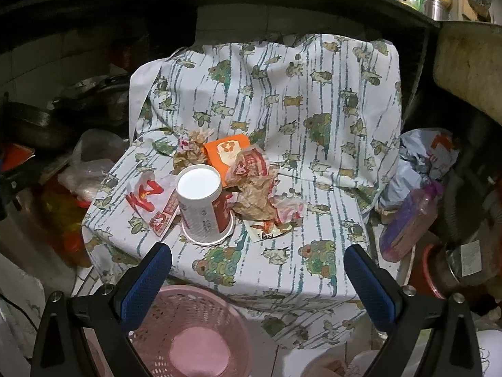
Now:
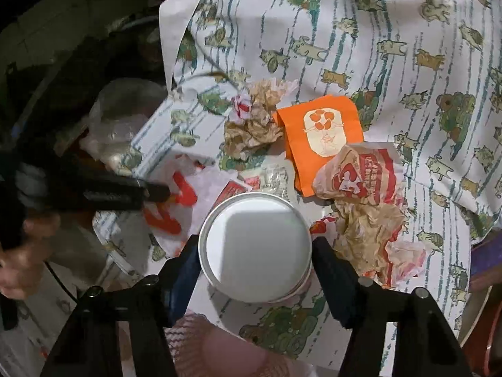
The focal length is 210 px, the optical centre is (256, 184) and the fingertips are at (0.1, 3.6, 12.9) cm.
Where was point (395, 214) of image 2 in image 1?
[269, 180]
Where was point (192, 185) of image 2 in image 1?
[159, 183]
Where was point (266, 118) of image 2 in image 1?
[197, 149]
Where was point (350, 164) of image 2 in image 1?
[240, 161]
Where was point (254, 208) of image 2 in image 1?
[195, 172]
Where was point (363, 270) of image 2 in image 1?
[261, 217]
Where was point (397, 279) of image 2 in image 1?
[285, 218]
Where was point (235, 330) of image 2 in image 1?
[189, 264]
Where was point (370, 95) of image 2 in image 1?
[261, 131]
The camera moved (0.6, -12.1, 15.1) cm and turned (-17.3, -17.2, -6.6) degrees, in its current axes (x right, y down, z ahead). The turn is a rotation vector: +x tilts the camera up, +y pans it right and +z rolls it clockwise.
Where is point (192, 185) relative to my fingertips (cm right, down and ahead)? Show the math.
Same point in image 1: (159, 183)
Lens distortion: small
Without the rotation = (159, 183) rotated by (17.3, 17.2, 6.6) degrees = (230, 113)
Parallax in y = 113 - 185 = -72 px
Pixels from centre = 113 - 184 = -71 px
Depth = (focal length * move down - pixels from centre * move ahead) / parallax = (210 * (-12.1) - (-71) * 15.1) / (-72) = (-2541 - (-1072.1)) / (-72) = -1468.9 / (-72) = 20.4 cm
Right of the camera ~ -6.4 cm
Down from the camera ~ 0.1 cm
Offset = (right, down, depth) - fingertips = (-6.4, 0.1, 20.4) - (0.1, 3.6, 12.9) = (-6.5, -3.5, 7.5) cm
Would the fingertips close on that exact spot? no
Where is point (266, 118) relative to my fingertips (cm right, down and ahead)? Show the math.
Same point in image 1: (197, 149)
Lens distortion: small
Without the rotation = (197, 149) rotated by (17.3, 17.2, 6.6) degrees = (268, 77)
Parallax in y = 77 - 118 = -41 px
Pixels from centre = 77 - 184 = -107 px
Depth = (focal length * move down - pixels from centre * move ahead) / parallax = (210 * (-12.1) - (-107) * 15.1) / (-41) = (-2541 - (-1615.7)) / (-41) = -925.3 / (-41) = 22.6 cm
Right of the camera ~ 1.1 cm
Down from the camera ~ -7.5 cm
Offset = (right, down, depth) - fingertips = (1.1, -7.5, 22.6) - (0.1, 3.6, 12.9) = (1.0, -11.1, 9.7) cm
Would the fingertips close on that exact spot? no
